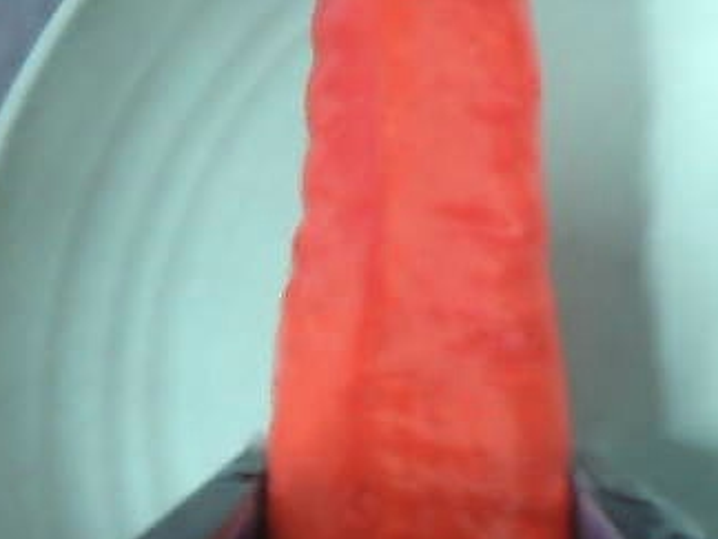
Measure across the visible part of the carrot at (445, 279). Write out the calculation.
Real size ~ 3.2 cm
Edges: (289, 279), (548, 279)
Size in pixels = 548 - 289 = 259 px
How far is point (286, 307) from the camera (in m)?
0.124
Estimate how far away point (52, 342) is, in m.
0.159
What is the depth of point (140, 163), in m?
0.169
